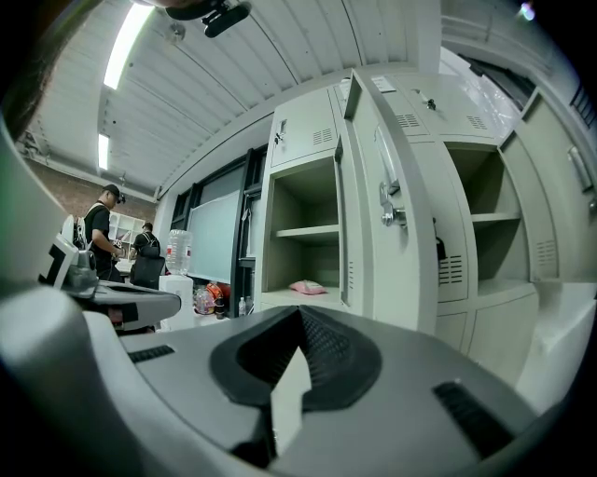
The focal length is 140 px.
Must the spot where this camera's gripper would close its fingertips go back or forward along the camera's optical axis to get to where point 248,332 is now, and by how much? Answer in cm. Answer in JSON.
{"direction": "back", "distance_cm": 4.7}

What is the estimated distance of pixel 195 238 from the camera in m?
2.127

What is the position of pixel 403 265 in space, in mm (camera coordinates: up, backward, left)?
(-30, -117, -102)

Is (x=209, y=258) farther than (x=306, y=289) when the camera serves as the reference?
Yes

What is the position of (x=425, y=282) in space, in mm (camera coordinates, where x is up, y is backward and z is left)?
(-35, -79, -93)

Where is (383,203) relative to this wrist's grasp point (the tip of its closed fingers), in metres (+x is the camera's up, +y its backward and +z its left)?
(0.085, -0.019, -0.092)

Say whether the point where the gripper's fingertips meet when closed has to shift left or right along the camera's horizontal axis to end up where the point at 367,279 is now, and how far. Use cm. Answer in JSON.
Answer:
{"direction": "right", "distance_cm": 10.7}

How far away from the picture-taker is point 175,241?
1118 mm

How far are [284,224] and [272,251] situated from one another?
0.144 m

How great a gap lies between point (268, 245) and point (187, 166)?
2.829 m

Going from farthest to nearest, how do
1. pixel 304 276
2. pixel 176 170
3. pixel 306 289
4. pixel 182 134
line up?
1. pixel 176 170
2. pixel 182 134
3. pixel 304 276
4. pixel 306 289

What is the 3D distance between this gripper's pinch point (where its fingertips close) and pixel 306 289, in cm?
34.0

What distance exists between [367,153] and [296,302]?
1.228 feet

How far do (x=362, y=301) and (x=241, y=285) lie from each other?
4.984 feet

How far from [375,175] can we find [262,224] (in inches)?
14.61

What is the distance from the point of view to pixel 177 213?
273.8 cm

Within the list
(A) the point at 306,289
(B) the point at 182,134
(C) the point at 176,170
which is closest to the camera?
(A) the point at 306,289

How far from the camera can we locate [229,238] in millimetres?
1684

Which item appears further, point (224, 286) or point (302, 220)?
point (224, 286)

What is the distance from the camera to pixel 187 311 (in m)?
1.068

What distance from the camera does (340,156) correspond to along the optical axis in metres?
0.377

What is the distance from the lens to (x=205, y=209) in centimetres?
213.1

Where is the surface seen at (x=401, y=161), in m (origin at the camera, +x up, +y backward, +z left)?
(0.065, -0.099, -0.091)

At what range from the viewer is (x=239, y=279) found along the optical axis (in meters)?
1.427

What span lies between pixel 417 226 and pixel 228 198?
2155 mm

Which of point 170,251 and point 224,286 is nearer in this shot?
point 170,251

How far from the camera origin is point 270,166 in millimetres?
505
